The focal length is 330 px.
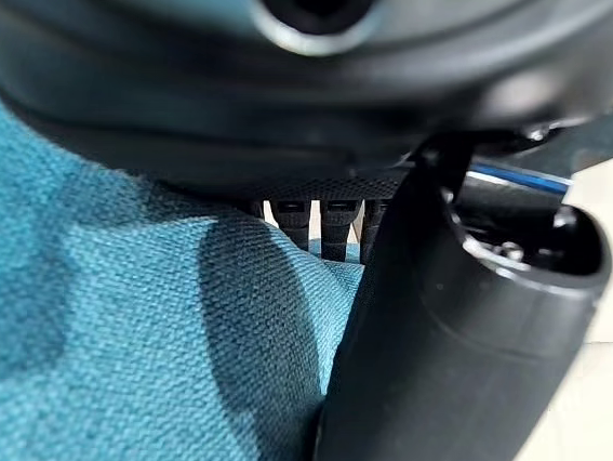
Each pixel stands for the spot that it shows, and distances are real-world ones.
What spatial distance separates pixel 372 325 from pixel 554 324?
2.9 centimetres

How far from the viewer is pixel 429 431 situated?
5.9 centimetres

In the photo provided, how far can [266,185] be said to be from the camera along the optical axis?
0.078m

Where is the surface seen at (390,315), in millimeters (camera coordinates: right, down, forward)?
(16, 16, 59)

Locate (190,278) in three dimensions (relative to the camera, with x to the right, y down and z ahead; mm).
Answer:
(-23, 10, 66)

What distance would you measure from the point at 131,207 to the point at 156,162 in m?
0.010

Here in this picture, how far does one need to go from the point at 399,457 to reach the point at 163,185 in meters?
0.074

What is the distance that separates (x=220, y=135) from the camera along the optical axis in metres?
0.058

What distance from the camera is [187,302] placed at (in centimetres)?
6.4

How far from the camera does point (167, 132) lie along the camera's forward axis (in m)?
0.058

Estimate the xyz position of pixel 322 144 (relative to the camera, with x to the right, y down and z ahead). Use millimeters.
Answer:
(3, -15, 59)

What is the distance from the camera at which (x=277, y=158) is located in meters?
0.064

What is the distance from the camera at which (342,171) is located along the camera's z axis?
70 millimetres

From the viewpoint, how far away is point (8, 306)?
4.7 cm

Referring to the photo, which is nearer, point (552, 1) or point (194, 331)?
point (552, 1)

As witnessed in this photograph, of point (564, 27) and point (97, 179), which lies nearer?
point (564, 27)

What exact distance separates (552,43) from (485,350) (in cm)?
4.6

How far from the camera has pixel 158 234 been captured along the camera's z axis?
0.066m

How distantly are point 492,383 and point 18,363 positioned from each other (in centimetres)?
7.0

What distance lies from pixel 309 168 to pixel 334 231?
70 millimetres
